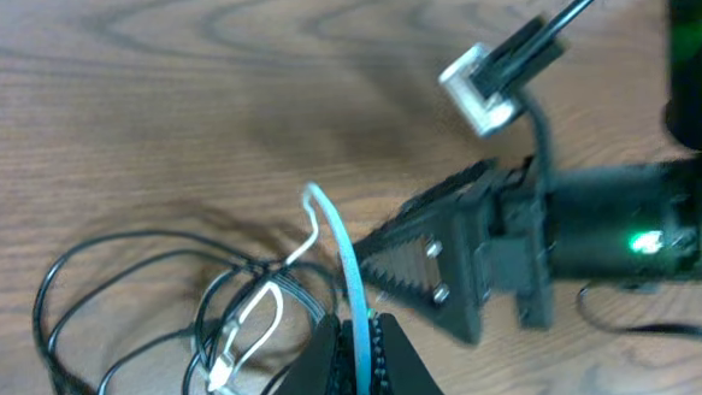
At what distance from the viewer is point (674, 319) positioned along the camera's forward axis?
1.592 ft

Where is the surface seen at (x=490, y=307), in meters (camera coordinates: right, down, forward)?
(0.146, 0.115, 0.405)

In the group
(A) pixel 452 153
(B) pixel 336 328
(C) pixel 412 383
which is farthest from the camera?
(A) pixel 452 153

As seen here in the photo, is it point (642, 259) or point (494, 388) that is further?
point (494, 388)

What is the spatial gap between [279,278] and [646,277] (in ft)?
0.867

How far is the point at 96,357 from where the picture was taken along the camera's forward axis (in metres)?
0.288

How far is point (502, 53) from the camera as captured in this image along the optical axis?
0.182 m

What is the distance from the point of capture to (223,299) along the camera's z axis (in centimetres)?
32.7

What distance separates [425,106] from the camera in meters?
0.449

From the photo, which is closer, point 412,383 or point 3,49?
point 412,383

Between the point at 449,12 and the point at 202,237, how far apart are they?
41.0 cm

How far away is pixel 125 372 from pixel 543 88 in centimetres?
56.0

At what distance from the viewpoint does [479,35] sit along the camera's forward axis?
0.511 m

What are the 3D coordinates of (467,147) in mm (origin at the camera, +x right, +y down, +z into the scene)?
(136, -58, 452)

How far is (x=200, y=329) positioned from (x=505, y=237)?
254mm

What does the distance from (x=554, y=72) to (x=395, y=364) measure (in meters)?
0.583

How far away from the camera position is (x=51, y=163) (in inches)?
12.33

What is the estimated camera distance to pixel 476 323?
167 mm

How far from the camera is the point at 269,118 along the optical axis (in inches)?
15.07

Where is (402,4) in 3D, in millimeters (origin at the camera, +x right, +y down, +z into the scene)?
(64, -239, 481)

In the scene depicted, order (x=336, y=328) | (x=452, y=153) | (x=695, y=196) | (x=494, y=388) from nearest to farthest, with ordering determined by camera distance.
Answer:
(x=336, y=328) < (x=695, y=196) < (x=494, y=388) < (x=452, y=153)

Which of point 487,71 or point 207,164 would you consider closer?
point 487,71

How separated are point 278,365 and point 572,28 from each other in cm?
61.5
